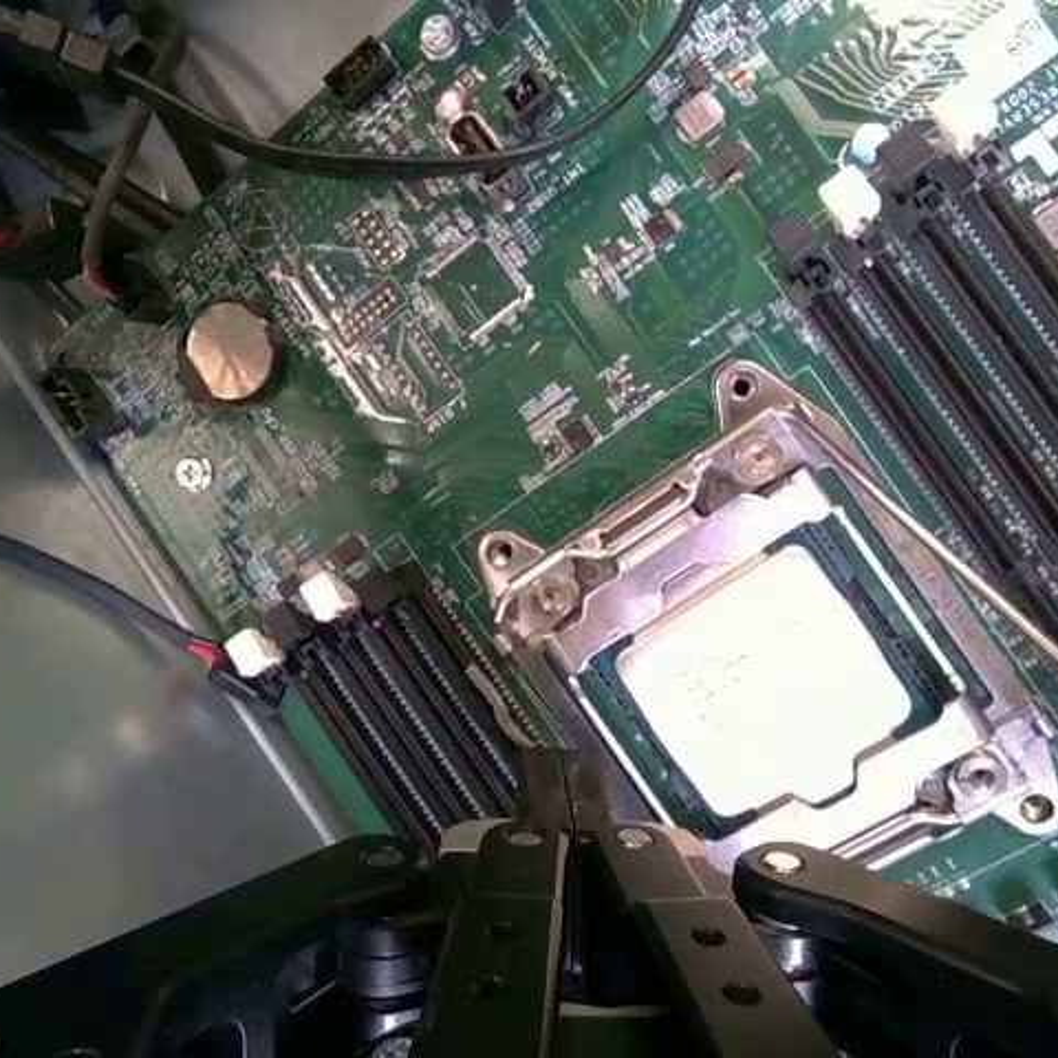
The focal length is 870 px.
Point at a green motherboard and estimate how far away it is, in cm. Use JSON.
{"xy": [510, 340], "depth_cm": 16.9}
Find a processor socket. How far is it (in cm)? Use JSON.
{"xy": [781, 666], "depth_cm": 15.6}
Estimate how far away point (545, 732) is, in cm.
17.5
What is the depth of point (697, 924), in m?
0.088
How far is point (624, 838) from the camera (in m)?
0.113
